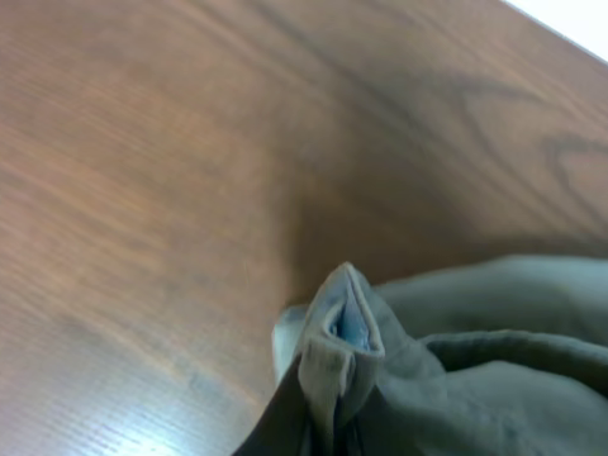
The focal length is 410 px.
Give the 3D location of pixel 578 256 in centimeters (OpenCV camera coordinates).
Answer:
(19.5, 2.0, 27.9)

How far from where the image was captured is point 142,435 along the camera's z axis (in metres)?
0.224

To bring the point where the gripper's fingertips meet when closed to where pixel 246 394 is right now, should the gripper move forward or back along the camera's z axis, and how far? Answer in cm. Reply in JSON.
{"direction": "forward", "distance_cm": 14.0}

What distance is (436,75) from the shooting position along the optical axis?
0.293 meters

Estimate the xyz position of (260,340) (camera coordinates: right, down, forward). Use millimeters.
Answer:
(-25, 65, 242)

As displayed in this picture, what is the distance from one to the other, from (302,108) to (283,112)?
1.3 centimetres

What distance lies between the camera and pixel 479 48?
0.303 meters

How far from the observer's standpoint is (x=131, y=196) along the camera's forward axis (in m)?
0.249

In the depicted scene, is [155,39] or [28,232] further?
[155,39]

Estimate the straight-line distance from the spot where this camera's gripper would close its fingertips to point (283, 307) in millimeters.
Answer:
154

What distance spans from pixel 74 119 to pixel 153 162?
0.176 ft

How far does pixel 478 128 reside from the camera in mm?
289

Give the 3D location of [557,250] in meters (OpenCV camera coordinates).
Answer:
(0.179, 0.016, 0.278)

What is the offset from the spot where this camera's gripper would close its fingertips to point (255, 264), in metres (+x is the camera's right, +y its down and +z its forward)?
(-0.034, -0.012, 0.155)

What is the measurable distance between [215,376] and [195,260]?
6.7cm

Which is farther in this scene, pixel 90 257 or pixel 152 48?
pixel 152 48

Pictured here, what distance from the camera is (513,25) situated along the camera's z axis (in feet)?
1.024

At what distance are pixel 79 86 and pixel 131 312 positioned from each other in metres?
0.142

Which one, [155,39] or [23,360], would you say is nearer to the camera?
[23,360]

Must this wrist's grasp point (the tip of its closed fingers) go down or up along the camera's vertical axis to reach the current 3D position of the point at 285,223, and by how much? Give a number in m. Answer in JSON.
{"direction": "up", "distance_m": 0.037}

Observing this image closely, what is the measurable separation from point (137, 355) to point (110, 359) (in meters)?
0.014

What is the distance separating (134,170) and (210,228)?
0.188 ft

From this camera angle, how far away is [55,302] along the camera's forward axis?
0.233 m

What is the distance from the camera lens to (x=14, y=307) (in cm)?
23.0

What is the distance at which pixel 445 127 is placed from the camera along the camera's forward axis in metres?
0.286
